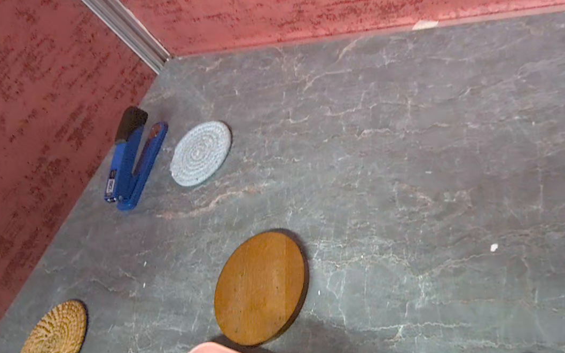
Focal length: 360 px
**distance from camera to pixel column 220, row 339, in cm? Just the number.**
39.6

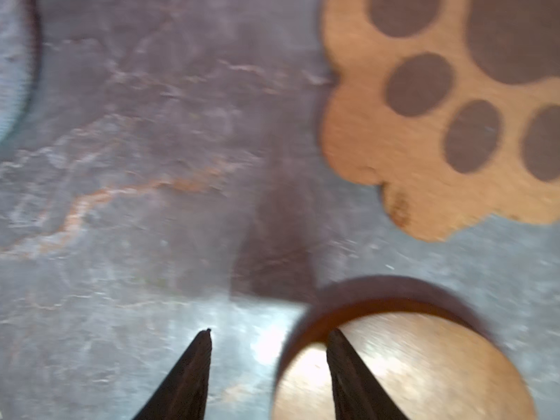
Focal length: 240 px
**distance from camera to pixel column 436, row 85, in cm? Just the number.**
8.8

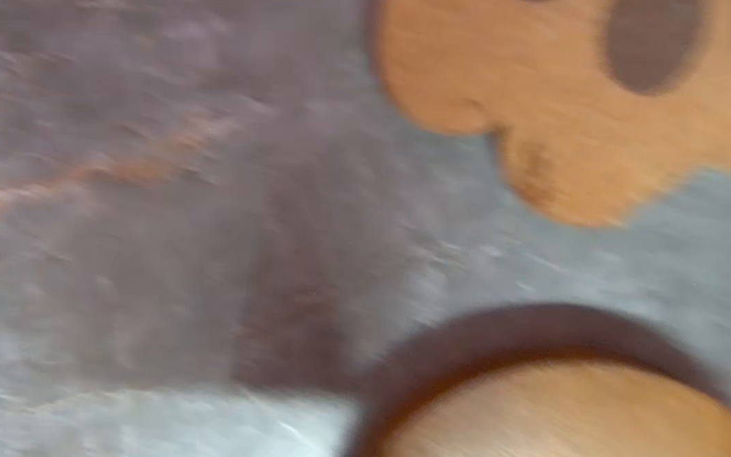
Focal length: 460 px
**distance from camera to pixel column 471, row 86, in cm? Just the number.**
10.3

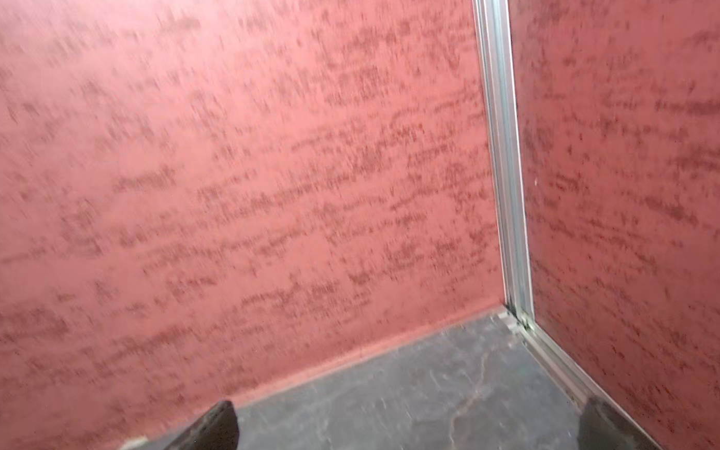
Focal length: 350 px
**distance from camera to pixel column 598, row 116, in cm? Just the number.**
31.8

